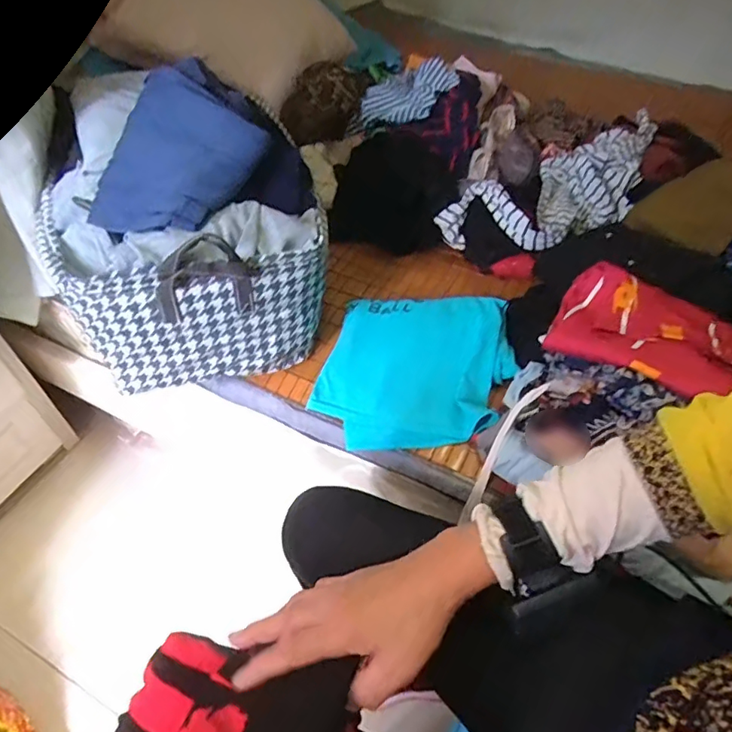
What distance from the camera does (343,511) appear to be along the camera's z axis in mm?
575

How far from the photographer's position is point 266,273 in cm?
62.5

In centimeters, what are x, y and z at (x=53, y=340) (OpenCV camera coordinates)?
(-58.9, -4.7, 101.0)

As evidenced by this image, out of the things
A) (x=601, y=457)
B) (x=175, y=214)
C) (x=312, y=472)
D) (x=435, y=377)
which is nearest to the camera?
(x=601, y=457)

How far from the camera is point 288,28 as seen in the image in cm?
126.3

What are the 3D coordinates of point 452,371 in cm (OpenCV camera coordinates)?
(11.4, 0.7, 70.5)

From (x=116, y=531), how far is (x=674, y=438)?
3.460 ft

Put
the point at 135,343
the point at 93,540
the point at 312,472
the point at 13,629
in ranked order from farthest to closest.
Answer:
the point at 93,540 → the point at 13,629 → the point at 312,472 → the point at 135,343

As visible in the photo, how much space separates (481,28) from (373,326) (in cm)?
132.0

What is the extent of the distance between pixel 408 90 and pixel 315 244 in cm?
53.0

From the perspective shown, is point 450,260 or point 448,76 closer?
point 450,260

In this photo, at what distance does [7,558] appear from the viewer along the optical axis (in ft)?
3.527

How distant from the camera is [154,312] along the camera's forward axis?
2.021 feet

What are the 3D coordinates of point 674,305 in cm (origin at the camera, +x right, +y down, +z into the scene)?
(32.5, -6.4, 56.5)

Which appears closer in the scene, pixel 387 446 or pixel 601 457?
pixel 601 457

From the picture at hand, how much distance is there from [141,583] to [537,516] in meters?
0.883

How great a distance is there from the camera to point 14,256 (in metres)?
0.827

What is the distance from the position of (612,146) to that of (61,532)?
4.349ft

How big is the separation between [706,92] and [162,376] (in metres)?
1.735

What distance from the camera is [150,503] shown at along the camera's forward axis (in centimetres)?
110.1

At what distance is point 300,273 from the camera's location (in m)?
0.645

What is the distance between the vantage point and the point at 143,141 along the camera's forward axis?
0.591 meters

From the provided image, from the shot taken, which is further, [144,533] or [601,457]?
[144,533]
